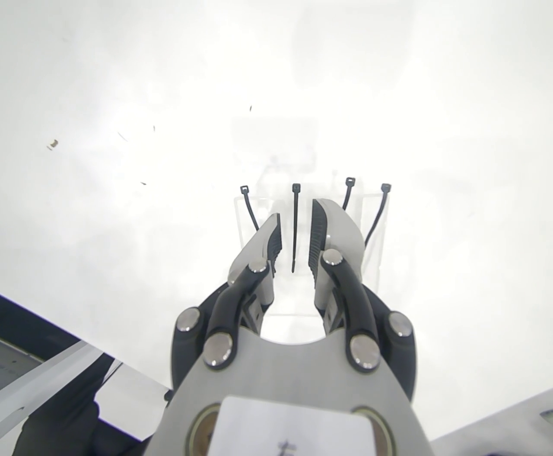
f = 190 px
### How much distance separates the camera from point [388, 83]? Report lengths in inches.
Approximately 5.2in

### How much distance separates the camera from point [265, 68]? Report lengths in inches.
Approximately 5.2in

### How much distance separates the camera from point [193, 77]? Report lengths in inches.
Approximately 5.4in

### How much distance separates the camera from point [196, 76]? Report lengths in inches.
Approximately 5.4in

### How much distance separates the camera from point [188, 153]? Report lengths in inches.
Approximately 6.1in

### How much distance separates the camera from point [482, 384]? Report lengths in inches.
Approximately 8.2in

